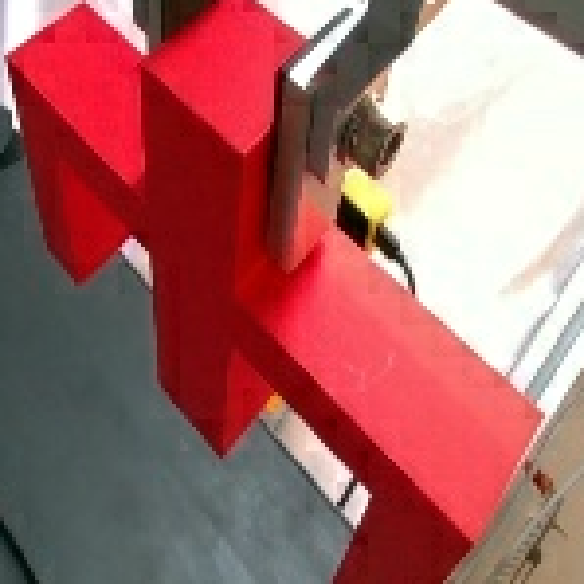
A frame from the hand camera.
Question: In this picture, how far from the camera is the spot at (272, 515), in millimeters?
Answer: about 479 mm

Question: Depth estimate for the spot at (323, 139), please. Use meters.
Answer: about 0.115 m

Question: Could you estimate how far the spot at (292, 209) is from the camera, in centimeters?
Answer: about 12.7 cm

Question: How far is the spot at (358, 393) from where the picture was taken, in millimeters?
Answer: about 134 mm

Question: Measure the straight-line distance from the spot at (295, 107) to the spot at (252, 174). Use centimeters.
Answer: about 1.5 cm

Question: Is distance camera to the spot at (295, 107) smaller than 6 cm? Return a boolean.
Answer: false

